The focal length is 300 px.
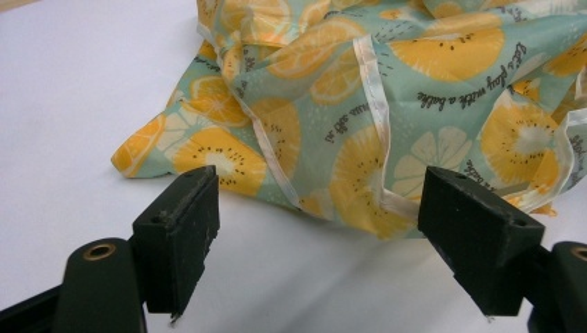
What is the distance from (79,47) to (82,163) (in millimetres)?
128

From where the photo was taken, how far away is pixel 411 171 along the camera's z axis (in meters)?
0.132

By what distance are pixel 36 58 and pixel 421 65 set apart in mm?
281

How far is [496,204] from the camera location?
0.238 feet

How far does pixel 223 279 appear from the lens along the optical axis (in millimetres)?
136

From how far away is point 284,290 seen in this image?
133 millimetres

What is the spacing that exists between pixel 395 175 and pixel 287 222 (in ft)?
0.189

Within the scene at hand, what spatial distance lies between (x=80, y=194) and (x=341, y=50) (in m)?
0.154

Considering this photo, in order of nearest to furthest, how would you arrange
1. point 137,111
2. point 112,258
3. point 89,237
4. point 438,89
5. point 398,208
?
point 112,258, point 398,208, point 438,89, point 89,237, point 137,111

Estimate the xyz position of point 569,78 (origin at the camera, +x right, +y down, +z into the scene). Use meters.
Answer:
(0.159, -0.050, 0.170)

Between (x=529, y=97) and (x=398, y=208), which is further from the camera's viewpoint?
(x=529, y=97)

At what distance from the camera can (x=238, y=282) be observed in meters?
0.135

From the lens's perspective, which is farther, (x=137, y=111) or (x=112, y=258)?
(x=137, y=111)

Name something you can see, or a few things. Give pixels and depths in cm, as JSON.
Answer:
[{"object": "bag", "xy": [388, 83], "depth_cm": 11.8}]

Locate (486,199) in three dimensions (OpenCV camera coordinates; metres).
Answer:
(0.049, 0.008, 0.075)

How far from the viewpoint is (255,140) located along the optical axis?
16.6cm

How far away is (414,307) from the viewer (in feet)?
0.423

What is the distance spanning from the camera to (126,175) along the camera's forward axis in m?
0.163
